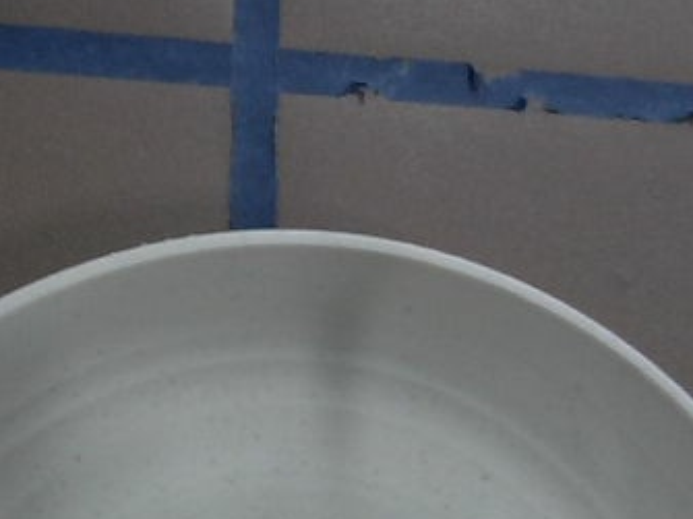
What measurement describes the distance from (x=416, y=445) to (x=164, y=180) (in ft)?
0.240

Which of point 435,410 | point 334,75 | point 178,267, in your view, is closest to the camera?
point 178,267

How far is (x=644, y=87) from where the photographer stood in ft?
0.732

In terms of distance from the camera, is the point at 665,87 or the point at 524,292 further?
the point at 665,87

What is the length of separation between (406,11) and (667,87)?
2.47 inches

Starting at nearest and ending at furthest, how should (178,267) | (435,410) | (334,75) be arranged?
(178,267) < (435,410) < (334,75)

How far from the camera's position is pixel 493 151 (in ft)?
0.693

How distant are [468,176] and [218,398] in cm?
7.3

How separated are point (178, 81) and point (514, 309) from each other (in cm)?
8.3

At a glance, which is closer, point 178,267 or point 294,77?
point 178,267

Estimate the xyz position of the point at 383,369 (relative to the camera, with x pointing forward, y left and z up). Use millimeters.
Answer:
(184, -7, -21)

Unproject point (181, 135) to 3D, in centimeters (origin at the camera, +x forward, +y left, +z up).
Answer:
(19.7, 3.4, 2.6)

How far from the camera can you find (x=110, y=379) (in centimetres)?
17.0

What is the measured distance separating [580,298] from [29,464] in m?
0.117

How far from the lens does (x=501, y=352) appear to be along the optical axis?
0.597 feet

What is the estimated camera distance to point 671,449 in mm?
181

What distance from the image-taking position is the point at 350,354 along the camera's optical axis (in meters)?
0.182

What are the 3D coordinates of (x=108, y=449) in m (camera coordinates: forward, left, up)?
(0.172, 0.043, -0.035)

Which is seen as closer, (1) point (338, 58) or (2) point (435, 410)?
(2) point (435, 410)

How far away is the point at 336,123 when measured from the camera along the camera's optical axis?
205 mm

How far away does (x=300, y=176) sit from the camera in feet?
0.657

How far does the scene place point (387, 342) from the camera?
0.595 ft

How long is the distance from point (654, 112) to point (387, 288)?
8.7cm
